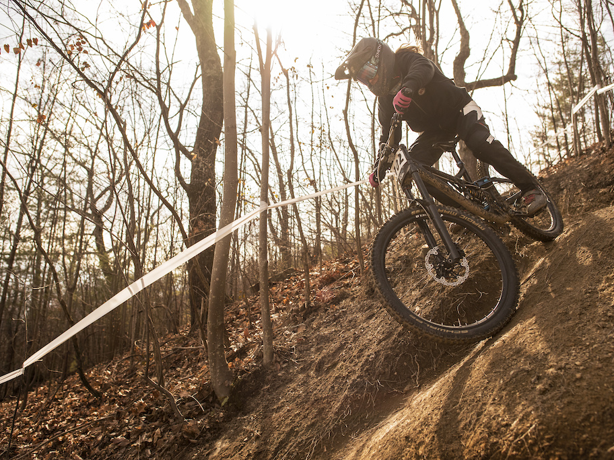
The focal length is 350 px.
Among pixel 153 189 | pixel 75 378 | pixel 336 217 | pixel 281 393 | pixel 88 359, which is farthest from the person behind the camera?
pixel 88 359

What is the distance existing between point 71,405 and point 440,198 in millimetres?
6036

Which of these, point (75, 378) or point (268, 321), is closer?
point (268, 321)

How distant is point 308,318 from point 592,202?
145 inches

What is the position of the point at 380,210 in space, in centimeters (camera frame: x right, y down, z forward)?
(132, -36, 620)

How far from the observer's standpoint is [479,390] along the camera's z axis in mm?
1712

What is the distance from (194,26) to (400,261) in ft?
22.9

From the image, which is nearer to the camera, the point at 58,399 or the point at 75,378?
the point at 58,399

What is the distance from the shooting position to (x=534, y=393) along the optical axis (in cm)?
149

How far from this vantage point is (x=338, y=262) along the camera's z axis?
6.07m

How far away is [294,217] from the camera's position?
597 cm

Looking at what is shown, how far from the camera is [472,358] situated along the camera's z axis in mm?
2120

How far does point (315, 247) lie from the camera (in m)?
6.20

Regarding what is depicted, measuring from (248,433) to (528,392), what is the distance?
2.14 meters

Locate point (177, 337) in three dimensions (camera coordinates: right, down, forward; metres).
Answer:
(-2.58, 2.15, 6.99)

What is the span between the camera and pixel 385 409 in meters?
2.38

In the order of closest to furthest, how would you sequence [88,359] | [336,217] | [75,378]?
[336,217] < [75,378] < [88,359]

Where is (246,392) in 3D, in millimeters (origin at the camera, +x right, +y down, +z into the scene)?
(-574, 1556, 3334)

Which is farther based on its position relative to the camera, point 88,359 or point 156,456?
point 88,359

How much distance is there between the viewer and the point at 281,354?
143 inches

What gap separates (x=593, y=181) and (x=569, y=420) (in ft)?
13.8

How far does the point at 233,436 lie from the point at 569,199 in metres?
4.77

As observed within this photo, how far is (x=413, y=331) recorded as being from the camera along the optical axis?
7.40ft
